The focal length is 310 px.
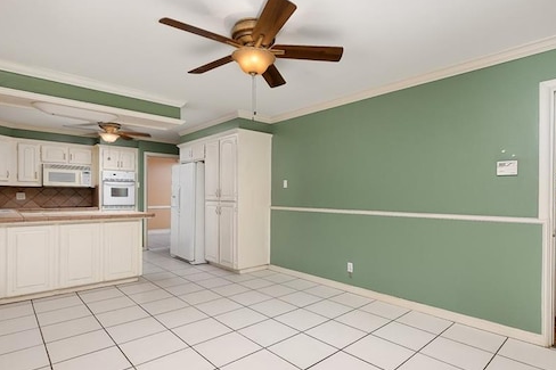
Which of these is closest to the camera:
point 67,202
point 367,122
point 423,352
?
point 423,352

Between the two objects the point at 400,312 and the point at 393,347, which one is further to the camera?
the point at 400,312

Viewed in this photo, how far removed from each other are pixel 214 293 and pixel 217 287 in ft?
0.80

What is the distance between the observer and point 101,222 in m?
4.03

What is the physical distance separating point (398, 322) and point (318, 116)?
2.80m

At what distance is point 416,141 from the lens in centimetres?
325

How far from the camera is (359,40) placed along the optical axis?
259 centimetres

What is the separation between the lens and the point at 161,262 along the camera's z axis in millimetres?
5578

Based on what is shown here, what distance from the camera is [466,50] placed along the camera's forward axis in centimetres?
270

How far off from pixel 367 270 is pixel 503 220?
151 centimetres

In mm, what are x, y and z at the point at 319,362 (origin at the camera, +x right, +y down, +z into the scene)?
(301, 1278, 2117)

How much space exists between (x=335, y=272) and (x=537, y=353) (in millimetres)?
2153

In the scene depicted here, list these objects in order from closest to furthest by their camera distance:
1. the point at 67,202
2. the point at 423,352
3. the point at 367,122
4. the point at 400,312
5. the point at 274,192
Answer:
the point at 423,352 < the point at 400,312 < the point at 367,122 < the point at 274,192 < the point at 67,202

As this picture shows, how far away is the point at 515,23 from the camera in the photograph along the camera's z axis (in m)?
2.27

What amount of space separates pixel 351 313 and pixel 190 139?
174 inches

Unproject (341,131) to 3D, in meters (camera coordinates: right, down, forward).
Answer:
(0.83, -0.68, 4.03)

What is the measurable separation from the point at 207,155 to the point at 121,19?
305 centimetres

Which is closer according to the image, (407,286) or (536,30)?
(536,30)

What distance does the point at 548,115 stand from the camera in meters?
2.45

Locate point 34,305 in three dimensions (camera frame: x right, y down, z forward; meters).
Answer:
(-2.60, 1.30, 3.32)

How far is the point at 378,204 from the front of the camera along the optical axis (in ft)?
11.7

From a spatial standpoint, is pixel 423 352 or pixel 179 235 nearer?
pixel 423 352

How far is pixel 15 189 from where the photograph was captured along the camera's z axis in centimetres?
605
